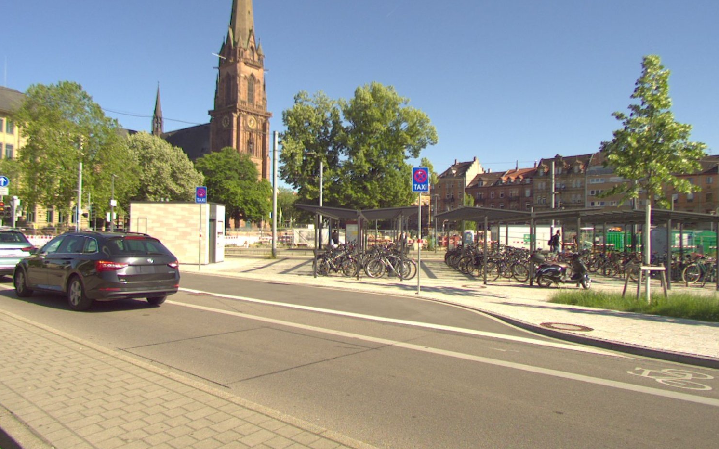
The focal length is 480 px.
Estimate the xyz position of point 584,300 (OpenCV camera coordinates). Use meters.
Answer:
(5.37, 1.76, 11.98)

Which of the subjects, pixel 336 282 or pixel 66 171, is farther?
pixel 66 171

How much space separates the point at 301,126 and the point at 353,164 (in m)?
11.0

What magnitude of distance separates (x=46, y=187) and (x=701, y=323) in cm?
6505

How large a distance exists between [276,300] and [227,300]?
1161 millimetres

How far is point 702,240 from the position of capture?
1851 inches

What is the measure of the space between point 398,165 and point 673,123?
49.3 m

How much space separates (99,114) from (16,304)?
62.8m

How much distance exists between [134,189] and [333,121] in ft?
108

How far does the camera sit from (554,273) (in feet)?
51.2

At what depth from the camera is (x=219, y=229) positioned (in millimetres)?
23672

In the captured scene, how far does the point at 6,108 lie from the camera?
73222mm

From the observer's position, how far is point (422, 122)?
6045cm

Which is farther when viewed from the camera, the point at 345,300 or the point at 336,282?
the point at 336,282

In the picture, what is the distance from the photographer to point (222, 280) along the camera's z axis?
15516 mm

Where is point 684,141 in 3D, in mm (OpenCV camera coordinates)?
(7188, -1794, 11186)

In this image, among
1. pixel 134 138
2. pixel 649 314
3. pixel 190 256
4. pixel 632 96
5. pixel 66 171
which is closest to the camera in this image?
pixel 649 314

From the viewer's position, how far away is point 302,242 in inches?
1882

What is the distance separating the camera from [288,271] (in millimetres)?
20706

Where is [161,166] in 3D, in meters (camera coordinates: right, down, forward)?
(-28.92, -8.27, 68.17)

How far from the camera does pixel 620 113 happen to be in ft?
39.7

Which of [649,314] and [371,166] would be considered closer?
[649,314]

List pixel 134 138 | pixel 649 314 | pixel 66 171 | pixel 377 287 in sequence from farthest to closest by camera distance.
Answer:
pixel 134 138
pixel 66 171
pixel 377 287
pixel 649 314
